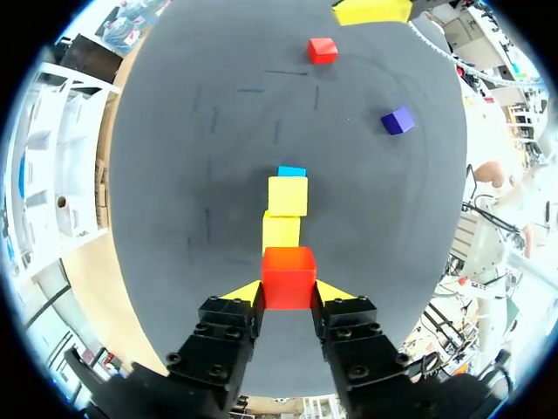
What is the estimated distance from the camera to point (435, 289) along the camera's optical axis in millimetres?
293

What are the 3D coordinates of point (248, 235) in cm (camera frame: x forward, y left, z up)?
(24.0, 5.2, -2.9)

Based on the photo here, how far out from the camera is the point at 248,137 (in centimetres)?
21.3

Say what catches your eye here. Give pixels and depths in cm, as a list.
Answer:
- red cube [288, 278]: 10.0 cm

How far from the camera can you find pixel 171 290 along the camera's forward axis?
0.26m

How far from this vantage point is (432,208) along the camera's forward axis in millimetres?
247

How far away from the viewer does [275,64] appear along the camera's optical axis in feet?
0.63

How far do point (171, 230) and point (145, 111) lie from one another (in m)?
0.20

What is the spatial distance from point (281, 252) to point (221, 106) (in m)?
0.20

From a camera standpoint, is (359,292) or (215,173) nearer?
(215,173)

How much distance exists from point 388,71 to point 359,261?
1.027ft

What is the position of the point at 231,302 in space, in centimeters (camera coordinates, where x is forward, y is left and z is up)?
(7.7, 2.6, -4.2)

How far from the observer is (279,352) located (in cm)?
29.8

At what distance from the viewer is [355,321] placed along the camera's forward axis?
6.1cm

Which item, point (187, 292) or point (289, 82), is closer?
point (289, 82)

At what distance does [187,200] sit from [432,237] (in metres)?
0.41

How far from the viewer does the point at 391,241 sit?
0.25 metres

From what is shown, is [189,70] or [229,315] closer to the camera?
[229,315]
